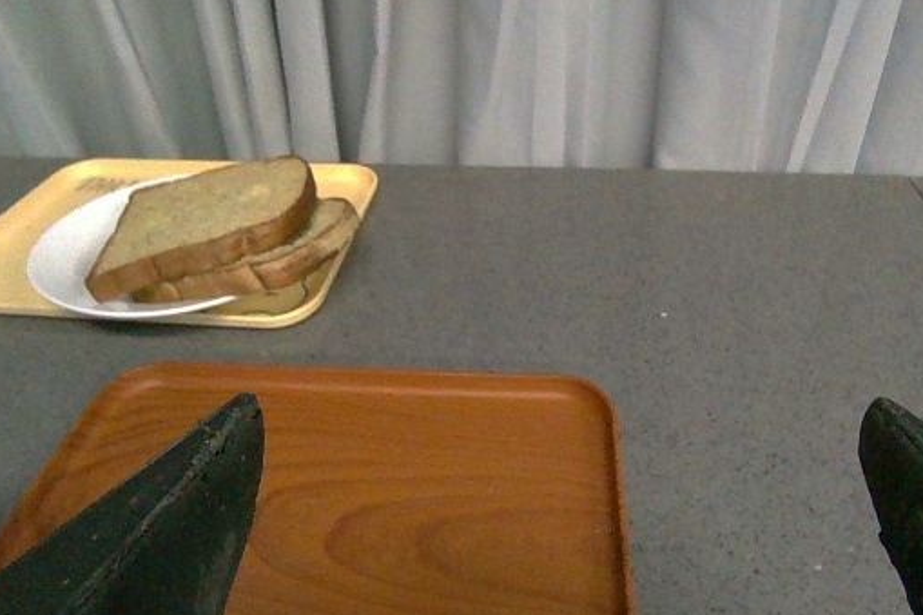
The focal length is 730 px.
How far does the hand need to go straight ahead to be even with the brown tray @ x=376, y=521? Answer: 6.8in
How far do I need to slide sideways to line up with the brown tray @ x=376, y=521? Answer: Left 2.9in
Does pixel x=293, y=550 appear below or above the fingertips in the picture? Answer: Below
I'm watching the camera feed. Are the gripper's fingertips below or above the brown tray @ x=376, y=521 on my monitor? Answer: Above
